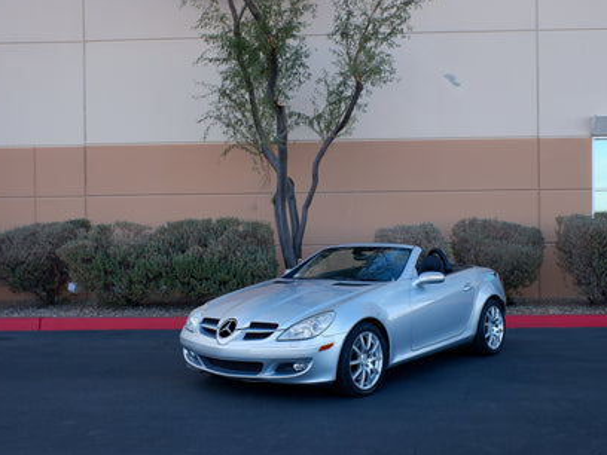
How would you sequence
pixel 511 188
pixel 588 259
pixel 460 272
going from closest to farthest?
pixel 460 272, pixel 588 259, pixel 511 188

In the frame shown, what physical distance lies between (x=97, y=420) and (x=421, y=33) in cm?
983

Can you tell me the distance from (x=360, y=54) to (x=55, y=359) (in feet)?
21.4

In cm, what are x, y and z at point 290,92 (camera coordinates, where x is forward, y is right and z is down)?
(1278, -22, -245)

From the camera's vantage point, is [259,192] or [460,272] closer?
[460,272]

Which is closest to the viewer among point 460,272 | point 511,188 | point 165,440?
point 165,440

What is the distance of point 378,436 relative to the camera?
16.5ft

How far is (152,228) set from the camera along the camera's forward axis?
12.6m

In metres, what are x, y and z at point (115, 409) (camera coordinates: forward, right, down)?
(5.95, -1.59, 1.55)

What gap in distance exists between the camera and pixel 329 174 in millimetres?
13154

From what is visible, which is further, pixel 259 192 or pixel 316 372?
pixel 259 192

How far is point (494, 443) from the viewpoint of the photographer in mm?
4835

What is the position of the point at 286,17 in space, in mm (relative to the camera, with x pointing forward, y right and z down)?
(11955, -284, -3570)

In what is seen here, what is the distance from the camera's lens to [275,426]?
5.37 meters

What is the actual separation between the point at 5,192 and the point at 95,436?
972 cm

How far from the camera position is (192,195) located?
13.4 meters

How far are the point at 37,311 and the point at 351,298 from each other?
7138mm

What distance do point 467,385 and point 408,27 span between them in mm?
7233

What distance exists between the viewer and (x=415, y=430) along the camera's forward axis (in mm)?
5165

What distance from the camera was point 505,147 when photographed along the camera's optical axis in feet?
42.2

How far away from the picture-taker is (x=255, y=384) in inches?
263

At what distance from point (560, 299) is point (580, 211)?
5.60 feet
